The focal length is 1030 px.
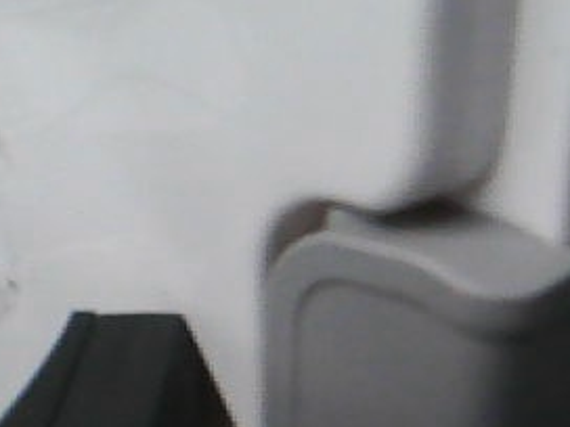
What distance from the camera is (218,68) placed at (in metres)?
0.100

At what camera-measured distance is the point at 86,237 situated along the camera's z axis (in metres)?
0.127

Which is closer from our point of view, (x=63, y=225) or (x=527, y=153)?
(x=527, y=153)

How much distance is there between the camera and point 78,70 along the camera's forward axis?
0.113m

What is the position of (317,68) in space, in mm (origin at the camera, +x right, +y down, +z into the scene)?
(3, -12, 89)

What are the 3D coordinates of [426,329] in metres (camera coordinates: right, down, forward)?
(0.011, 0.009, 0.084)

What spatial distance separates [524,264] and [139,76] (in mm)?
49

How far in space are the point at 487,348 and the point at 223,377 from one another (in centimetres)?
4.6

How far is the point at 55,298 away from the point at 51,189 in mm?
21

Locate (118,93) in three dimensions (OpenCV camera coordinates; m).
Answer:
(-0.018, -0.013, 0.116)

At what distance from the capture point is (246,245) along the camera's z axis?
109 mm

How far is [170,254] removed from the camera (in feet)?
0.379

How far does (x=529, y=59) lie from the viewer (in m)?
0.081

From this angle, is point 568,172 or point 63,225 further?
point 63,225

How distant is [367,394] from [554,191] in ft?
0.080

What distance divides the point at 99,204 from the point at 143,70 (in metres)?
0.017

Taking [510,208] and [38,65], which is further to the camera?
[38,65]

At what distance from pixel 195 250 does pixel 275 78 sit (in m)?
0.029

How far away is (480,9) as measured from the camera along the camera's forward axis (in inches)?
3.07

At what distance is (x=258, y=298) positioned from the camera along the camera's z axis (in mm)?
109

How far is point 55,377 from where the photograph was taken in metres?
0.097
